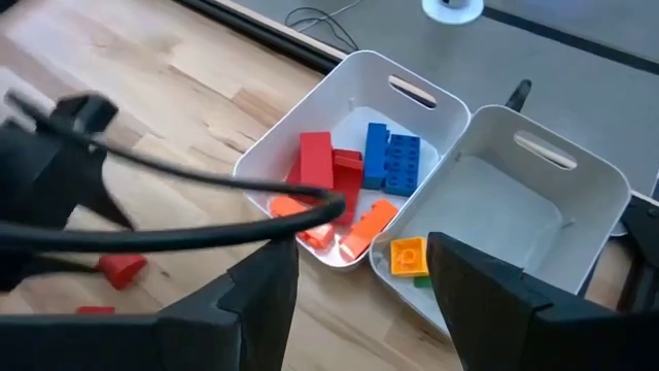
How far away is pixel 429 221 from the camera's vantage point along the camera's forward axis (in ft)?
1.13

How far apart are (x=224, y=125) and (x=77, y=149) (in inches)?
8.94

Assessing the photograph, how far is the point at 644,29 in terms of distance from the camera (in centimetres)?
154.7

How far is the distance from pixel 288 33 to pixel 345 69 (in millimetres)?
153

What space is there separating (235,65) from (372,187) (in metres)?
0.26

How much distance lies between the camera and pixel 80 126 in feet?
0.76

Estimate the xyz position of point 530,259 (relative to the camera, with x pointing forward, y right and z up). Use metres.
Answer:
(0.323, 0.192, -0.070)

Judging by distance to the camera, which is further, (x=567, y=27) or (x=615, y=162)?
(x=567, y=27)

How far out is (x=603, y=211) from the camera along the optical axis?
11.03 inches

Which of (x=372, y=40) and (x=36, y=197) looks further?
(x=372, y=40)

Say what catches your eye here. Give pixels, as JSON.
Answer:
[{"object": "green block", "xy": [423, 281]}]

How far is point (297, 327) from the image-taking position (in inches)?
12.31

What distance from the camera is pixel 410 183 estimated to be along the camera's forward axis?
33.6cm

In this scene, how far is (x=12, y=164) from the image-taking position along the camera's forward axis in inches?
6.71

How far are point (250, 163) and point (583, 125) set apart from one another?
1.54m

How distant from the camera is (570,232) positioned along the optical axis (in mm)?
313

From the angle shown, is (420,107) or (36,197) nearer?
(36,197)

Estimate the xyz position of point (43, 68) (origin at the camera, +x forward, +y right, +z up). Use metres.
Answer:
(0.468, -0.411, 0.168)
